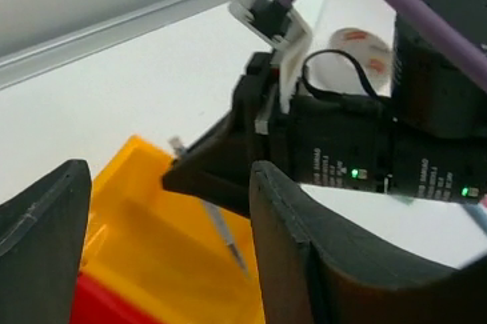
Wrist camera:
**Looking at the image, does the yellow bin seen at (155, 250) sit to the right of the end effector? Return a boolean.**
false

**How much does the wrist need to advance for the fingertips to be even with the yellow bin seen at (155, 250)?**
11.1 centimeters

